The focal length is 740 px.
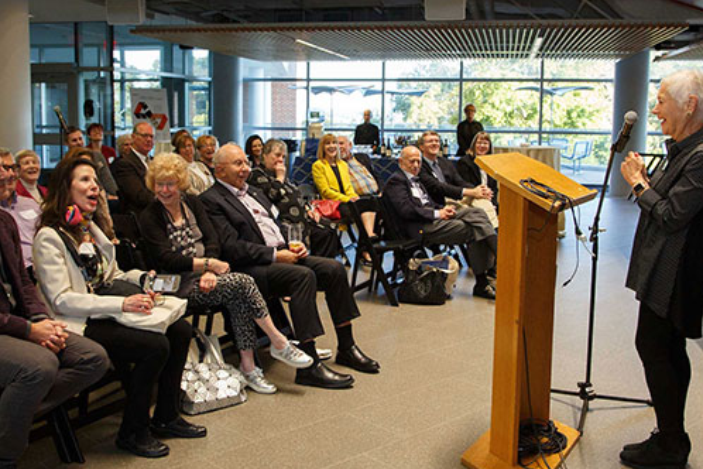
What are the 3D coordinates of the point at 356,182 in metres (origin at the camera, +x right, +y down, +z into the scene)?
(0.05, -0.56, 8.00)

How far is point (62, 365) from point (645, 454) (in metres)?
2.55

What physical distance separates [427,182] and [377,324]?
1.90m

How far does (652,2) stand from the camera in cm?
1022

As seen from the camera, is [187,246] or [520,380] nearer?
[520,380]

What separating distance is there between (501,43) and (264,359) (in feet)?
26.7

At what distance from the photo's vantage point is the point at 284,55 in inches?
586

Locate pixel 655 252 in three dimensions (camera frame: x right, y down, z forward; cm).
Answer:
(128, 7, 318)

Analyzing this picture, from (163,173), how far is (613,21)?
7.00 meters

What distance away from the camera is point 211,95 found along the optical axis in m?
17.6

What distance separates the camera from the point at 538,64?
17.2m

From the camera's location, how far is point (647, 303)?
3.20 metres

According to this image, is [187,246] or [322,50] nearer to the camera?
[187,246]

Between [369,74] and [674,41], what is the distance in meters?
7.34

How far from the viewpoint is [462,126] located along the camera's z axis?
1139cm

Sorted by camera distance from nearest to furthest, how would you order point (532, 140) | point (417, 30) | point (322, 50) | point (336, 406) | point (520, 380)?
1. point (520, 380)
2. point (336, 406)
3. point (417, 30)
4. point (322, 50)
5. point (532, 140)

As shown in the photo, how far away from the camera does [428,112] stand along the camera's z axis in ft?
58.6

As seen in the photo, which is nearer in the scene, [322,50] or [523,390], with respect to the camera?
[523,390]

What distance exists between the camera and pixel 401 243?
6337 millimetres

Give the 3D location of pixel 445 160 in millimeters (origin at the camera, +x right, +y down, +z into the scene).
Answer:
(999, -793, 7914)

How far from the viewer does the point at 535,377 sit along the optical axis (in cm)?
345

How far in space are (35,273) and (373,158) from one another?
677 centimetres

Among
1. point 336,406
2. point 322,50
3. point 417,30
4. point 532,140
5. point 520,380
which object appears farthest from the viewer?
point 532,140
